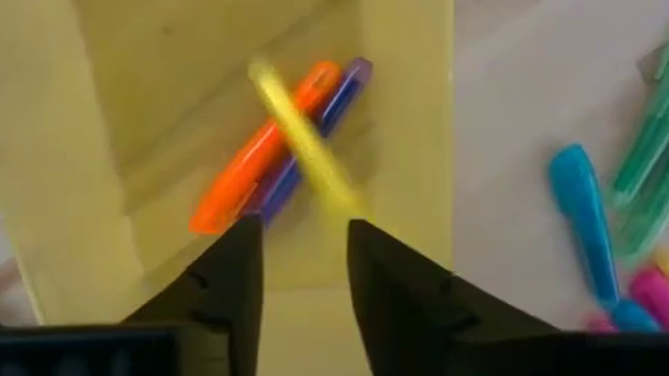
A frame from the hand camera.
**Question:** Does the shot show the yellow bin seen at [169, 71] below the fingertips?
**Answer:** No.

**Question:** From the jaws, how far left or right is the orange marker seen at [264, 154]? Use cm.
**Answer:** Left by 1.2 centimeters.

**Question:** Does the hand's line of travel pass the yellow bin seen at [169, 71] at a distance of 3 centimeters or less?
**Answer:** No.

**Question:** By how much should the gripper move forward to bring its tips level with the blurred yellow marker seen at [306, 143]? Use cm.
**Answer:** Approx. 6.6 centimeters.

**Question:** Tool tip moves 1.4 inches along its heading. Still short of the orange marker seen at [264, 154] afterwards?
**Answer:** Yes.

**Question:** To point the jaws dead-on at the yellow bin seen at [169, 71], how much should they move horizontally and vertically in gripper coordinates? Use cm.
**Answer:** Left by 5.0 centimeters, then up by 2.8 centimeters.

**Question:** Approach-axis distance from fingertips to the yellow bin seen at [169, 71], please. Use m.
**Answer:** Approx. 0.080 meters.

